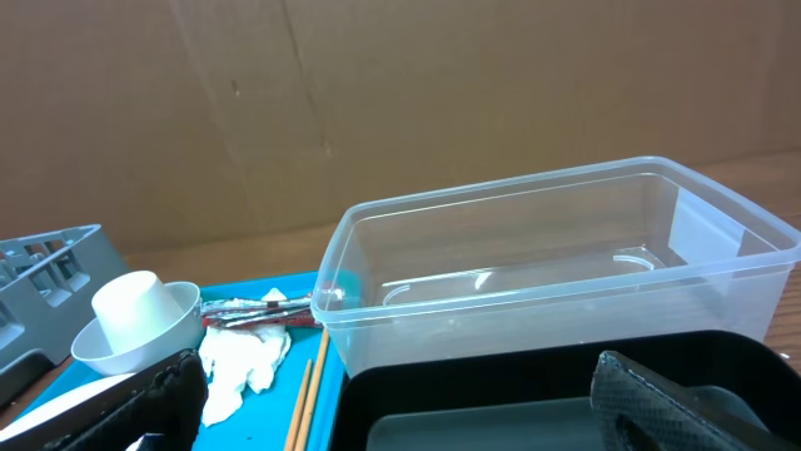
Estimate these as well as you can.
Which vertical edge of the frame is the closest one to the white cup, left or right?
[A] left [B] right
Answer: [A]
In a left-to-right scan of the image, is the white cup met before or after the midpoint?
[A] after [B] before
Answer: [B]
